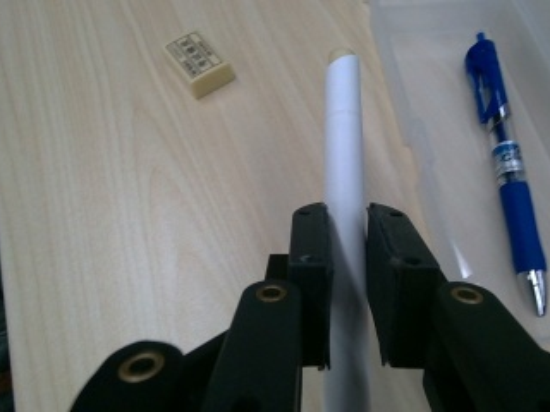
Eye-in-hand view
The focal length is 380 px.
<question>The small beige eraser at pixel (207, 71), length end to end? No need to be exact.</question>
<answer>32 mm</answer>
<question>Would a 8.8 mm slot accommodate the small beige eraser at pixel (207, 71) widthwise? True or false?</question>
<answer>False</answer>
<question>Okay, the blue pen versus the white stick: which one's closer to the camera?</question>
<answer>The white stick</answer>
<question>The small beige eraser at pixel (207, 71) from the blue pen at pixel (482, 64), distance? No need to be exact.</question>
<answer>137 mm</answer>
